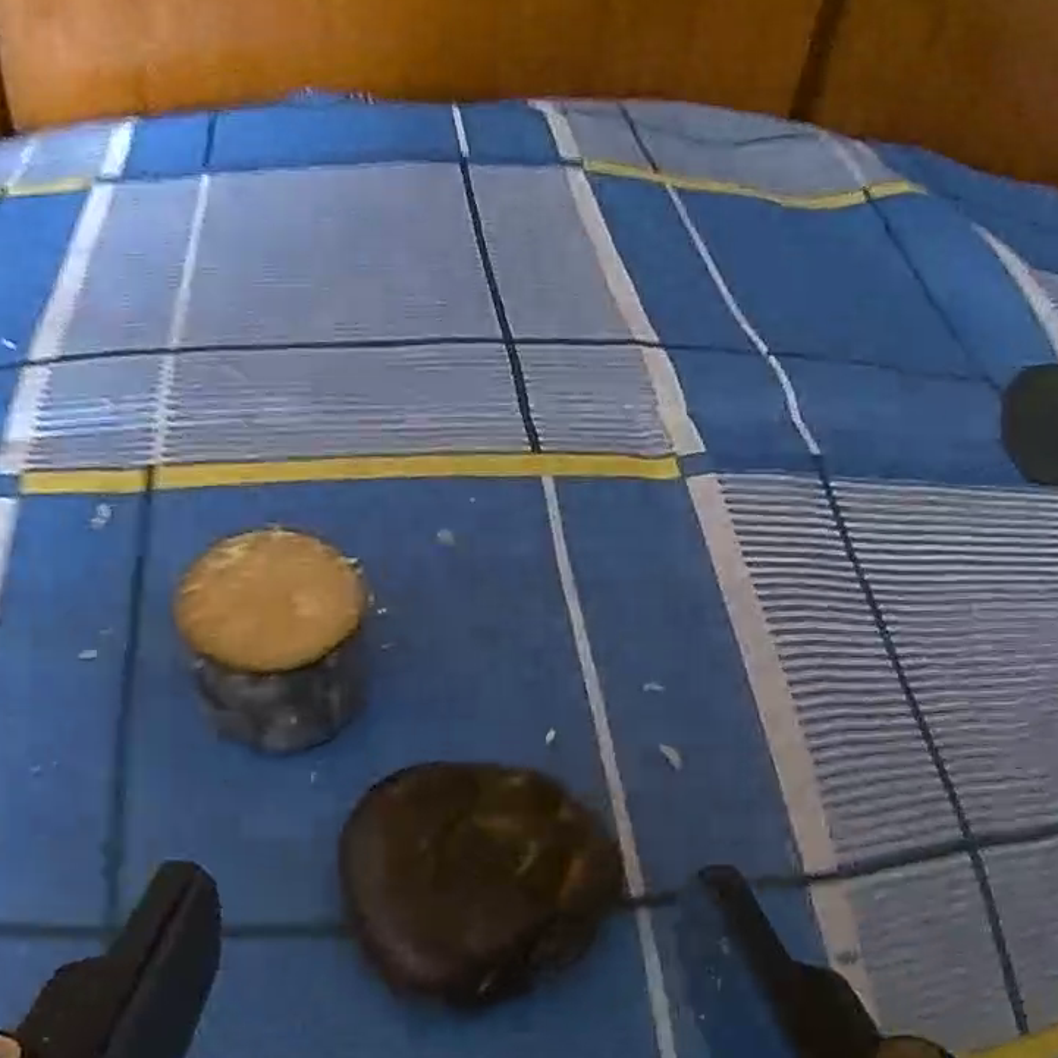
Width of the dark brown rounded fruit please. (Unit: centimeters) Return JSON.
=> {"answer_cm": 4.4}
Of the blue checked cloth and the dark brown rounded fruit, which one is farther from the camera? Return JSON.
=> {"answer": "blue checked cloth"}
